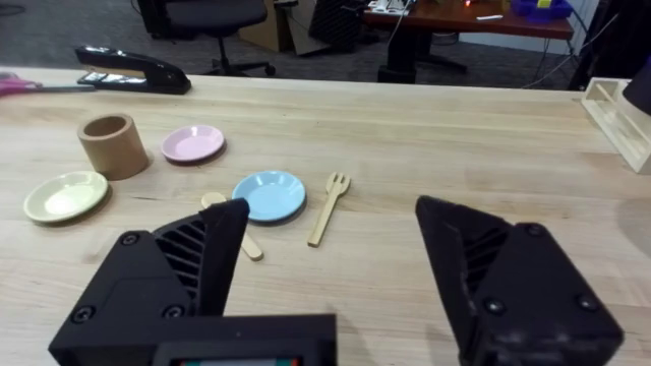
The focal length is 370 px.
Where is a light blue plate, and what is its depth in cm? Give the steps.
Position in the image: (272, 189)
Endpoints: (232, 196), (305, 196)
Size in pixels = 305 - 232 = 73 px
Physical size ~ 8.0 cm
Distance from the camera = focal length * physical size / size in pixels = 370 * 8.0 / 73 = 40.5 cm
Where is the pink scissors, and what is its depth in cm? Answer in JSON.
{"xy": [14, 85], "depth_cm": 60.4}
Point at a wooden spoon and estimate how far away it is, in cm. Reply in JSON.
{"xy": [338, 184], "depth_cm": 42.9}
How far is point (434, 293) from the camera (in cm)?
32.3
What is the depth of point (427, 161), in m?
0.471
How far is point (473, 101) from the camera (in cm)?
59.2
